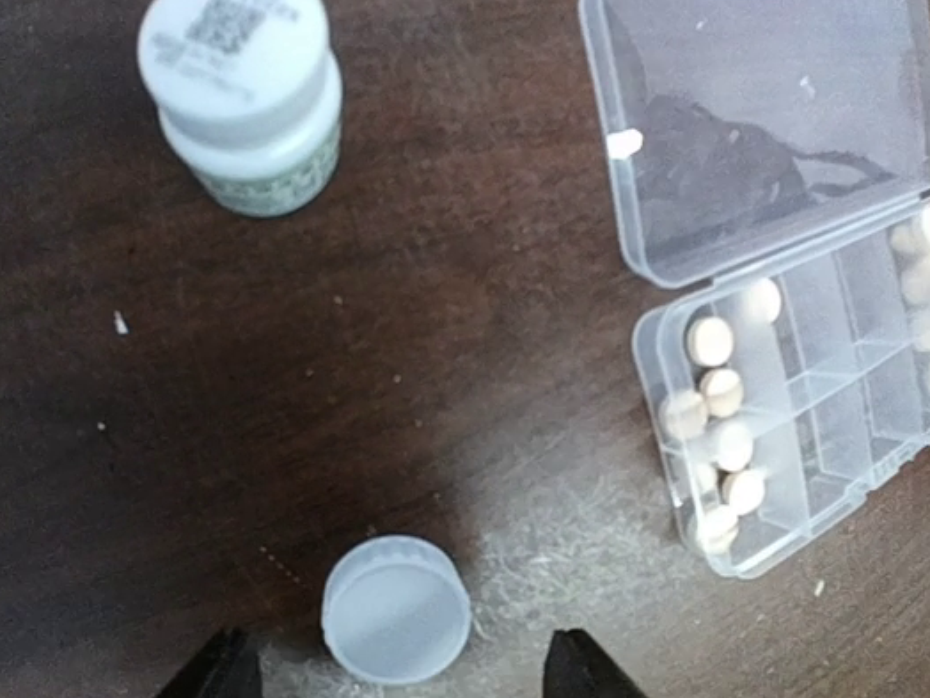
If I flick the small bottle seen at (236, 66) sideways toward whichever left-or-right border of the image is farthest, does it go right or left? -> Right
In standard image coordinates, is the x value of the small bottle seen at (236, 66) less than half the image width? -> Yes
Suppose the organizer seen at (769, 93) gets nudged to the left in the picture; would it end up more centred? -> Yes
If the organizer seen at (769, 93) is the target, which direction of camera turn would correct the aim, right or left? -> Right
